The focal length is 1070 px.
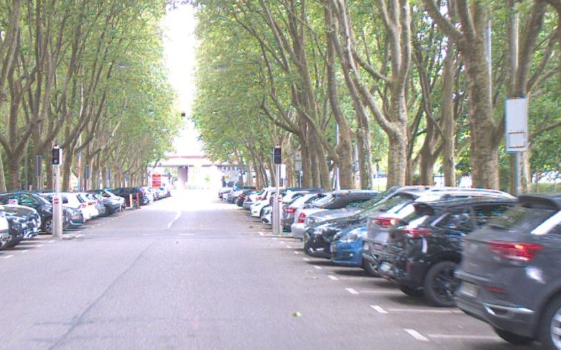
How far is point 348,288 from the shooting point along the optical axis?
1667 cm

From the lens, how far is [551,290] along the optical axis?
9495mm

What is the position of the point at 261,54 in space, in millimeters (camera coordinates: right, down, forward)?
(-1440, -8540, 79782)

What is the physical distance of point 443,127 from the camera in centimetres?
7143

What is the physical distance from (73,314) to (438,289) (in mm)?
4937

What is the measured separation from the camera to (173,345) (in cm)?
1048

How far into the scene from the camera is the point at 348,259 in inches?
775

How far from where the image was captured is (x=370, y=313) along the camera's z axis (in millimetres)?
13162

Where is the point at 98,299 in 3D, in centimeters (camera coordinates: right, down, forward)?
(-253, 166, 1480)

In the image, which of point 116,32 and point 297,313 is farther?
point 116,32

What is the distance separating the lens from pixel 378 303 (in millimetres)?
14506

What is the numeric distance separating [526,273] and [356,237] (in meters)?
10.3

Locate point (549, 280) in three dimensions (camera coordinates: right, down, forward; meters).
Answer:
(2.35, 0.88, 9.52)

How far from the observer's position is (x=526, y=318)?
9.53 metres

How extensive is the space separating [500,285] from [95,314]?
17.9 ft

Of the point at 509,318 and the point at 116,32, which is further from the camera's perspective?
the point at 116,32

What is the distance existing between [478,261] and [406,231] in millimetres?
4630

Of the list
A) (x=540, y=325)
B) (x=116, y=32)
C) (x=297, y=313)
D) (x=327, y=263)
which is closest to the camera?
(x=540, y=325)

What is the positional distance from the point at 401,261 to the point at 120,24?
63.8 meters

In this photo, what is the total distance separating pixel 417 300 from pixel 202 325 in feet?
13.4

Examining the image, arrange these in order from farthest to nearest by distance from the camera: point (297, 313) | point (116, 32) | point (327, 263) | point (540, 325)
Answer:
point (116, 32) → point (327, 263) → point (297, 313) → point (540, 325)

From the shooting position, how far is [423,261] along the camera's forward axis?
14472 mm

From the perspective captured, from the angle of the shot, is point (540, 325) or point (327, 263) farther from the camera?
point (327, 263)
